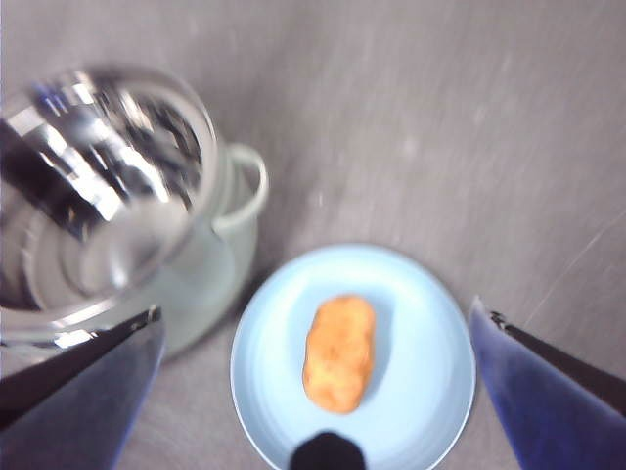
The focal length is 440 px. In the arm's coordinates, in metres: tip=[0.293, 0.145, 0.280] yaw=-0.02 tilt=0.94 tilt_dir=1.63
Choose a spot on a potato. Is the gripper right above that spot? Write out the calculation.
Potato: pixel (339, 340)
Where the gripper would land: (350, 440)
Error right in the picture ≈ -0.004 m
Error up in the picture ≈ 0.062 m
Picture right, in the arm's axes = (cos(yaw), sin(yaw)) = (cos(-0.02), sin(-0.02)) = (1.000, -0.020)
Picture up, in the arm's axes = (-sin(yaw), cos(yaw)) = (0.020, 1.000)
Move = error right × picture right + error up × picture up = -0.004 × (1.000, -0.020) + 0.062 × (0.020, 1.000) = (-0.003, 0.062) m
Target = tip + move = (0.293, 0.145) + (-0.003, 0.062) = (0.290, 0.207) m
Length of the move = √((-0.003)² + 0.062²) = 0.062 m
Lined up (within 0.02 m)? 0.062 ≥ 0.02, so no
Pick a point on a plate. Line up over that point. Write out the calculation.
Plate: pixel (409, 418)
Where the gripper would land: (350, 440)
Error right in the picture ≈ 0.048 m
Error up in the picture ≈ 0.015 m
Picture right, in the arm's axes = (cos(yaw), sin(yaw)) = (cos(-0.02), sin(-0.02)) = (1.000, -0.020)
Picture up, in the arm's axes = (-sin(yaw), cos(yaw)) = (0.020, 1.000)
Move = error right × picture right + error up × picture up = 0.048 × (1.000, -0.020) + 0.015 × (0.020, 1.000) = (0.048, 0.014) m
Target = tip + move = (0.293, 0.145) + (0.048, 0.014) = (0.341, 0.159) m
Length of the move = √(0.048² + 0.014²) = 0.050 m
Lined up already (within 0.02 m)? 0.050 ≥ 0.02, so no
